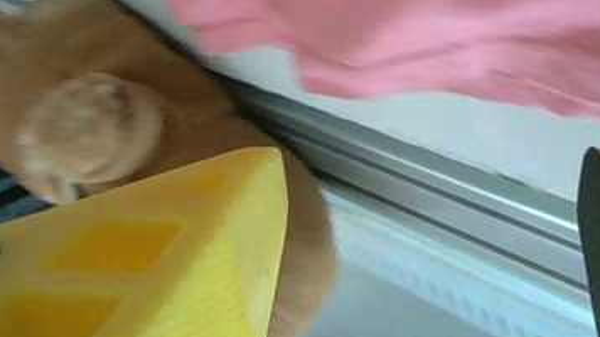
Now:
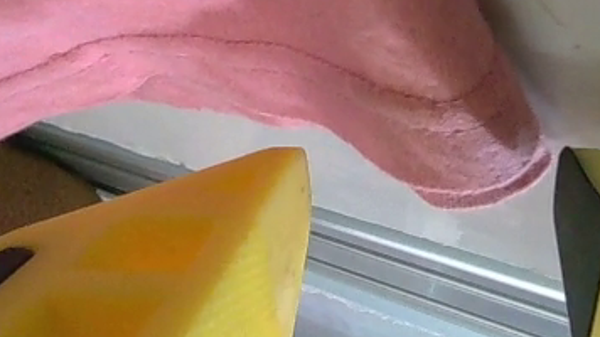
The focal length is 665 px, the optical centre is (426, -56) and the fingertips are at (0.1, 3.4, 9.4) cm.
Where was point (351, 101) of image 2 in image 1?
out of view
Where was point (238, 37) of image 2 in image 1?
[593, 47]
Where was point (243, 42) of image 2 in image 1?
[596, 50]
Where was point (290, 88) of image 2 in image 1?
out of view
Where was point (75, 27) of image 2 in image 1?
[484, 27]
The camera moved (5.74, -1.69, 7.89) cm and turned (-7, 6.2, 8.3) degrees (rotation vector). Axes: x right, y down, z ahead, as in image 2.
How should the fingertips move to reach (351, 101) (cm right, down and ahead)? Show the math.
Match in image 1: out of view, so can't triangulate
Depth by eye ≈ 9.8 cm
Right of the camera = (x − centre x) × depth ÷ focal length = (351 − 426) × 9.8 ÷ 665 = -1.1 cm
Down from the camera = (y − centre y) × depth ÷ focal length = (101 − (-56)) × 9.8 ÷ 665 = 2.3 cm
From the fingertips = (right, down, depth) − fingertips = (-1.1, 2.3, 9.8) − (0.1, 3.4, 9.4) = (-1.2, -1.1, 0.4) cm
Is that point where the fingertips would close? maybe
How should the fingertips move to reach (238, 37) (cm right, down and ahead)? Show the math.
Match in image 1: (593, 47)
Lens distortion: small
Corrected for the turn = (593, 47) rotated by (7, -6.2, -8.3) degrees = (524, -55)
Disparity in x = 524 − 238 = 286 px
Pixels from centre = 524 − 426 = 98 px
Depth = (focal length × move right − pixels from centre × move ahead) ÷ disparity = (665 × 5.74 − 98 × 7.89) ÷ 286 = (3817.1 − 773.22) ÷ 286 = 3043.88 ÷ 286 = 10.6 cm
Right of the camera = (x − centre x) × depth ÷ focal length = (238 − 426) × 10.6 ÷ 665 = -3.0 cm
Down from the camera = (y − centre y) × depth ÷ focal length = (37 − (-56)) × 10.6 ÷ 665 = 1.5 cm
From the fingertips = (right, down, depth) − fingertips = (-3.0, 1.5, 10.6) − (0.1, 3.4, 9.4) = (-3.1, -1.9, 1.2) cm
Is that point where the fingertips would close? no
